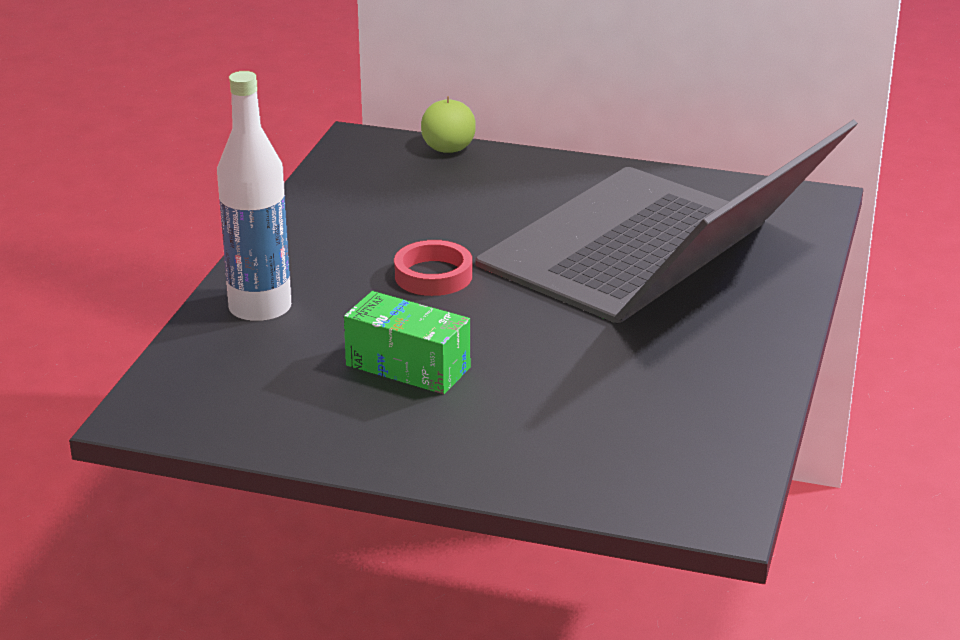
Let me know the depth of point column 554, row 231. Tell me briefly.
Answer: That's 2.39 m.
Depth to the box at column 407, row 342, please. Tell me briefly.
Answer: 2.08 m from the camera.
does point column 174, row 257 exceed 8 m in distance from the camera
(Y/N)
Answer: N
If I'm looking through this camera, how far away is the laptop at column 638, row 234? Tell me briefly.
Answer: Its depth is about 2.38 m.
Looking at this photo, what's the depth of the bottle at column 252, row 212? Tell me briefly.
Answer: About 2.15 m.
